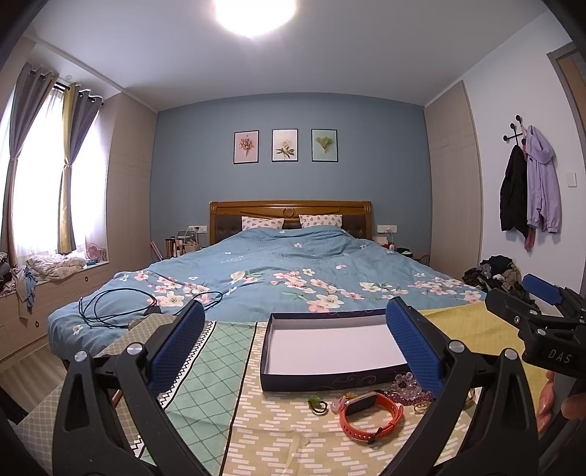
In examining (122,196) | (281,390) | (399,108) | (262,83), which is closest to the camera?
(281,390)

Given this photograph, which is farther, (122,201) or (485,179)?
(122,201)

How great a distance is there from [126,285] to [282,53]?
2.184 metres

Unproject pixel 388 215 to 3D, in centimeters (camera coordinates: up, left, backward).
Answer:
(25.0, -109.2, -248.1)

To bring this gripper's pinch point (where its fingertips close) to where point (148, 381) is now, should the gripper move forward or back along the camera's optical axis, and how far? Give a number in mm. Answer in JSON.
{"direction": "back", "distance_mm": 78}

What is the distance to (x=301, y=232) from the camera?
2.131m

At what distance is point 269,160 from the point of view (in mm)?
2452

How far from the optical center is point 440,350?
0.061 metres

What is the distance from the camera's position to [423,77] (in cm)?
166.4

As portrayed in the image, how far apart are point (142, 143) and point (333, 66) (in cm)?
242.7

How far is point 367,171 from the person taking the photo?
2440 millimetres

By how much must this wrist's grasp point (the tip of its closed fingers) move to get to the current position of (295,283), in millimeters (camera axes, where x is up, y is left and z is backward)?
(-142, -1, -710)

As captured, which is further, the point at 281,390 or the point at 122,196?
the point at 122,196

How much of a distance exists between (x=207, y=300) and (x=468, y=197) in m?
2.348

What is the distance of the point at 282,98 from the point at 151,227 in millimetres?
2362

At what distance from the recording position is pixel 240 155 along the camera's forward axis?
8.046 feet

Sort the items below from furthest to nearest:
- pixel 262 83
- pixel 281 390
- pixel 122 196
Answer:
pixel 262 83
pixel 122 196
pixel 281 390

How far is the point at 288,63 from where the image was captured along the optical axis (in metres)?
1.770

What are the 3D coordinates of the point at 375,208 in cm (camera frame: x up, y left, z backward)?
(32.2, -93.2, -247.6)

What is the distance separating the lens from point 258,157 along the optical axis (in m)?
2.451

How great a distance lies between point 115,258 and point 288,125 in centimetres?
247.8

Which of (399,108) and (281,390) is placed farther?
(399,108)

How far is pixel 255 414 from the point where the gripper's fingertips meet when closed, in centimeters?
18.7

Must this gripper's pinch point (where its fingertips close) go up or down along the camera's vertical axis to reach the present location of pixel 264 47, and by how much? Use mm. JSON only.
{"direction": "up", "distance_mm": 1738}

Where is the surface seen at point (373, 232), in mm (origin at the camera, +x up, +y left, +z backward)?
(48, -902, -2497)

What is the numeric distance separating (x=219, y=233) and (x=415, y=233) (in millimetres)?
2321

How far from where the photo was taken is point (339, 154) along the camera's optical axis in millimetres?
2431
